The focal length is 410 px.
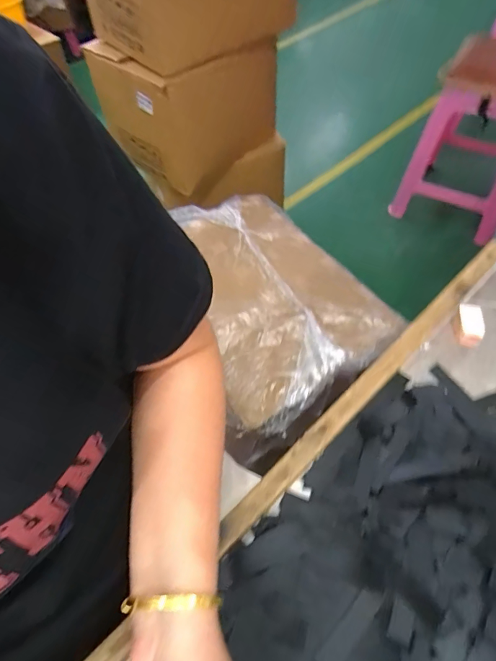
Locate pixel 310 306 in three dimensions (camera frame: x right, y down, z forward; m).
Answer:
(0.110, -0.042, 0.725)

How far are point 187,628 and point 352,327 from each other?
0.543 m

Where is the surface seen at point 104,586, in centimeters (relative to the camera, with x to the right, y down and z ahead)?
(-11.2, 19.9, 31.8)

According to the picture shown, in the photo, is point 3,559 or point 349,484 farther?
point 349,484

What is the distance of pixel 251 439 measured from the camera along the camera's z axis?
2.169 ft

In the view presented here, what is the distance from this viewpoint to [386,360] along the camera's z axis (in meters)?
0.410

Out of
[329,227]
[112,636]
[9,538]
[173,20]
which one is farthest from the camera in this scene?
[329,227]

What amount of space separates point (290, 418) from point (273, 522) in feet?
0.920

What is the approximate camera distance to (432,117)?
1.306 meters

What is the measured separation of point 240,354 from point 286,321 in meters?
0.102

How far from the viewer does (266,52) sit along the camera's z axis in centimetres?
106.6

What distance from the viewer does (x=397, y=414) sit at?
0.397 m

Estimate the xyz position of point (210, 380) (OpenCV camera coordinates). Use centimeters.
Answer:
(-3.1, 4.2, 33.7)

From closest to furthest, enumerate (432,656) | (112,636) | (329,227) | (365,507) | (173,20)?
(432,656), (112,636), (365,507), (173,20), (329,227)

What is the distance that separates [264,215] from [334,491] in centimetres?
65.6

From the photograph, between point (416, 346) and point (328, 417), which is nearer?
point (328, 417)

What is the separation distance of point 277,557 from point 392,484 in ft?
0.368

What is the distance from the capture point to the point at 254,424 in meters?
0.627

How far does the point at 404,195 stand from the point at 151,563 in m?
1.546

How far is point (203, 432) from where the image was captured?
31.2 centimetres

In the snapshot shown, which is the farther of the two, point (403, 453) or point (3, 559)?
point (403, 453)

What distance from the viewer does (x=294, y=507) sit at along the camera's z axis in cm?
36.3

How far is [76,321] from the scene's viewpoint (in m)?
0.210
